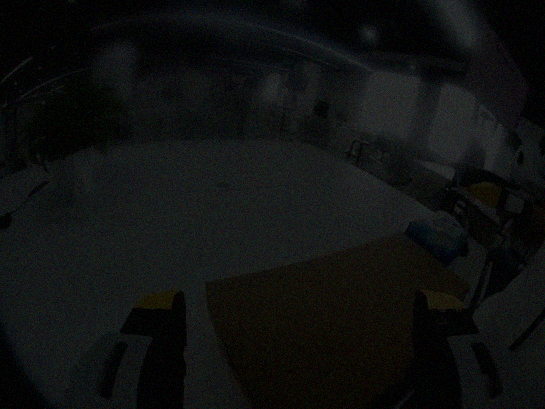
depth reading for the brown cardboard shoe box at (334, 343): 12.9 centimetres.
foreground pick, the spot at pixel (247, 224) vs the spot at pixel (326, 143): The spot at pixel (247, 224).
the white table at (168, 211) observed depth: 42.0 centimetres.
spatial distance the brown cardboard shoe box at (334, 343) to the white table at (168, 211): 41.3 centimetres.
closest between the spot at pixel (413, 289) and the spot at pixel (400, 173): The spot at pixel (413, 289).
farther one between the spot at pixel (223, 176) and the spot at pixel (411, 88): The spot at pixel (411, 88).
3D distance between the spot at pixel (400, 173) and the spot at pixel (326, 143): 123.3 centimetres.
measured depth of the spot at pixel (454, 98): 240.6 centimetres.
